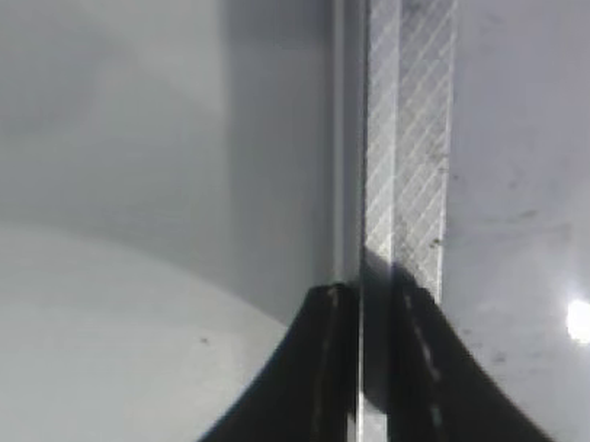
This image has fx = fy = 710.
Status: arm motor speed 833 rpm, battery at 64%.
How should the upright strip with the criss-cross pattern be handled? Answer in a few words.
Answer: Gently, without scraping its surface.
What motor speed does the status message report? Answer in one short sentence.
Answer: The arm motor speed is 833 rpm.
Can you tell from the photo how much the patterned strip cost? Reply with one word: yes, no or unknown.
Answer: Unknown
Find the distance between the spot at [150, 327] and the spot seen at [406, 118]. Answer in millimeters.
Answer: Approx. 55mm.
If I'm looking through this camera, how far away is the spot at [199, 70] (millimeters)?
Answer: Approx. 109mm.
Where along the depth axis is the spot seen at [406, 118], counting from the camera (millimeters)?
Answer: Approx. 110mm.
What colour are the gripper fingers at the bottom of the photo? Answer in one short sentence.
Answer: The gripper fingers are black.
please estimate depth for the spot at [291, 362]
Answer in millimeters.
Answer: Approx. 93mm.
